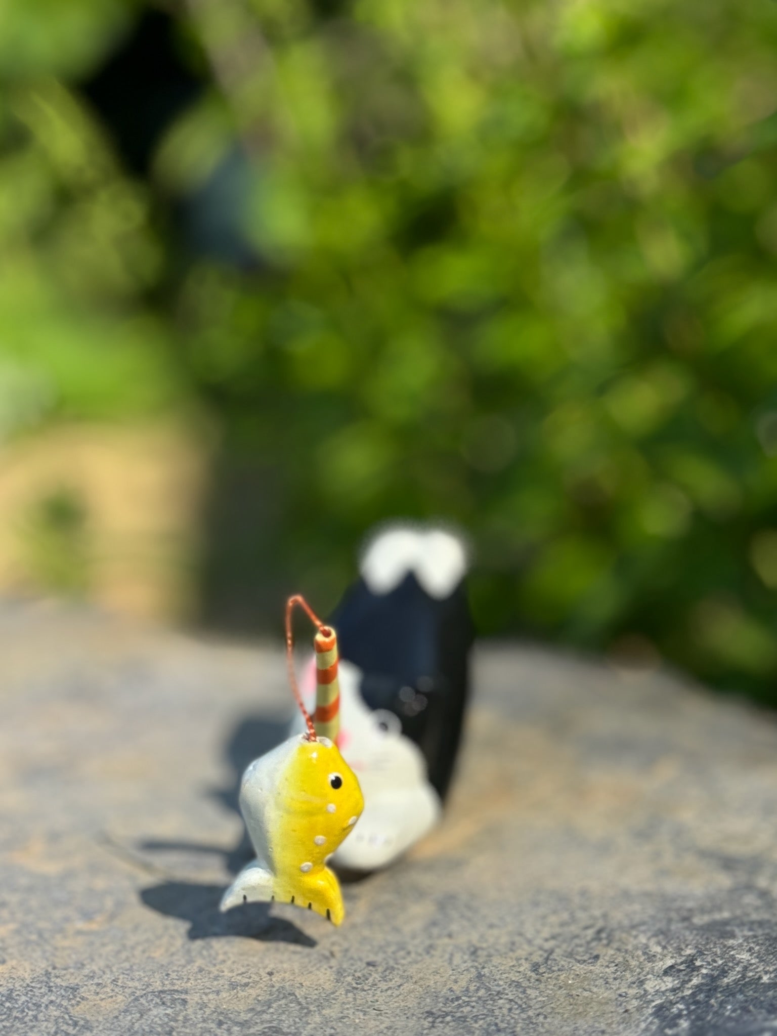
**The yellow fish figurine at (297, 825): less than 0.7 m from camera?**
Yes.

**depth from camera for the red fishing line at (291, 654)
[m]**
It's about 0.37 m away.

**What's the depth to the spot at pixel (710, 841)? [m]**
Somewhere near 0.44 m.

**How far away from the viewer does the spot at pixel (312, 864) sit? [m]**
0.37 m, roughly.

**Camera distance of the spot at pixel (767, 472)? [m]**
Somewhere near 0.50 m.

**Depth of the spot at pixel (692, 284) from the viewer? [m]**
Roughly 0.53 m from the viewpoint.

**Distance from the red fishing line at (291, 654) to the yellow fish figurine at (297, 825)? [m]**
Estimated: 0.03 m.

